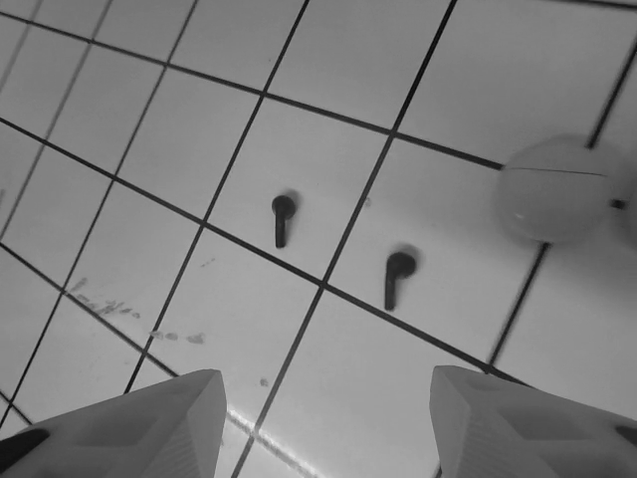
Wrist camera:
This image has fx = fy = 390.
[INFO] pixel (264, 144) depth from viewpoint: 26.8 centimeters.
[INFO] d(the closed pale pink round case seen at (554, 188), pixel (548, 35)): 9.5 centimeters.
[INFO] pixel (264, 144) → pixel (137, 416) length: 22.2 centimeters.
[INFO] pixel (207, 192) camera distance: 27.9 centimeters.
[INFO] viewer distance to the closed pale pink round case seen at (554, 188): 18.2 centimeters.
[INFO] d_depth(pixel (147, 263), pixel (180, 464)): 22.1 centimeters.
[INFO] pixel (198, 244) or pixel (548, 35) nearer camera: Pixel (548, 35).
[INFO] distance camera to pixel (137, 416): 7.0 centimeters.
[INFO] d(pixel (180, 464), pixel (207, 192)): 23.1 centimeters.
